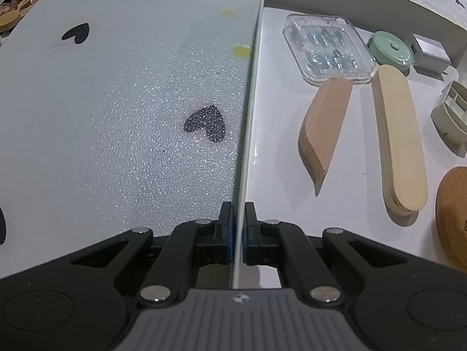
The beige compartment box is at a depth of 213 millimetres.
A gripper closing on the brown wooden wedge needs an opening of about 27 millimetres.
The depth of the green round tin is 245 millimetres.
